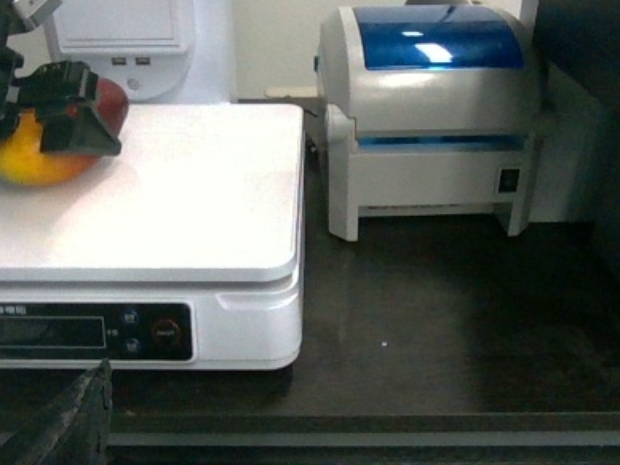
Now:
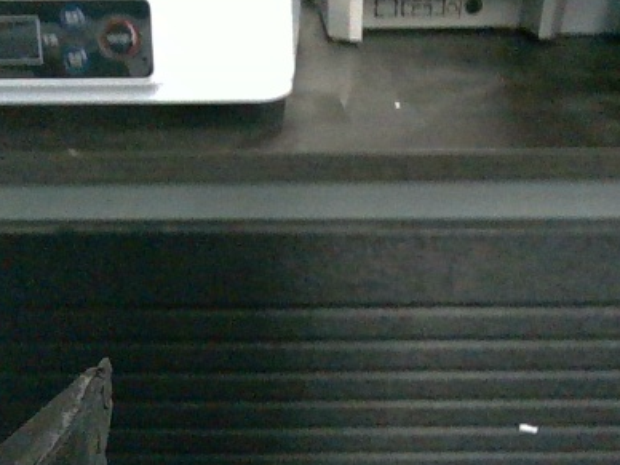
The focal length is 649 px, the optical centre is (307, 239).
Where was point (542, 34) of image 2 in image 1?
[511, 232]
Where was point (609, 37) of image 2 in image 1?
[570, 228]
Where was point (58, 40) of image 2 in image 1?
[118, 333]
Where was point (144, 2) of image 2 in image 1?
[186, 306]
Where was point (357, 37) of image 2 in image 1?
[353, 238]
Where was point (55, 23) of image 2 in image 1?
[116, 321]
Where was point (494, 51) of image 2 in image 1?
[470, 252]
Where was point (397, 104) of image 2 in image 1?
[384, 343]
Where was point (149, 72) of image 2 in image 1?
[189, 356]
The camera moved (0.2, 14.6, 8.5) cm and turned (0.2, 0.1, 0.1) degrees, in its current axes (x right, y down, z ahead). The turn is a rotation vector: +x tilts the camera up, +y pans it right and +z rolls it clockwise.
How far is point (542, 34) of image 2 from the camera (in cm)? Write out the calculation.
Same point in image 1: (511, 232)
Lens distortion: small
Without the rotation = (511, 232) rotated by (-0.2, -0.1, -0.1) degrees = (510, 234)
Parallax in y = 234 - 34 = 200 px
Pixels from centre = 234 - 239 = -5 px
Depth = (focal length · move down - pixels from centre · move ahead) / parallax = (649 · 14.6 - (-5) · 8.5) / 200 = (9475.4 - (-42.5)) / 200 = 9517.9 / 200 = 47.6 cm
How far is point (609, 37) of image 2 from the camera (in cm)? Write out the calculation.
Same point in image 1: (570, 228)
Lens distortion: small
Without the rotation = (570, 228) rotated by (-0.2, -0.1, -0.1) degrees = (569, 230)
Parallax in y = 230 - 37 = 193 px
Pixels from centre = 230 - 239 = -9 px
Depth = (focal length · move down - pixels from centre · move ahead) / parallax = (649 · 14.6 - (-9) · 8.5) / 193 = (9475.4 - (-76.5)) / 193 = 9551.9 / 193 = 49.5 cm
